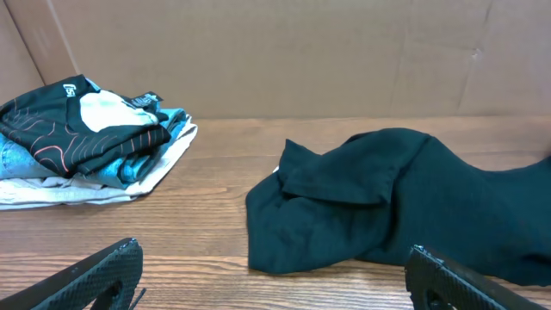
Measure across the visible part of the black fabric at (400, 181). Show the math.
True span ≈ 12.8 cm
Endpoints: (397, 265), (403, 129)
Span in pixels = √((403 - 397)² + (265 - 129)²) = 136 px
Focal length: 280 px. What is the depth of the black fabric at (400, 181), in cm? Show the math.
Depth = focal length · true span / span in pixels = 280 · 12.8 / 136 = 26.4 cm
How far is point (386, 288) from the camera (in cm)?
26.2
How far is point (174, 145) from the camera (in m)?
0.475
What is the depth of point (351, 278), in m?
0.271
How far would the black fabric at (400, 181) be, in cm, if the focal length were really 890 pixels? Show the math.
Depth = focal length · true span / span in pixels = 890 · 12.8 / 136 = 83.8 cm
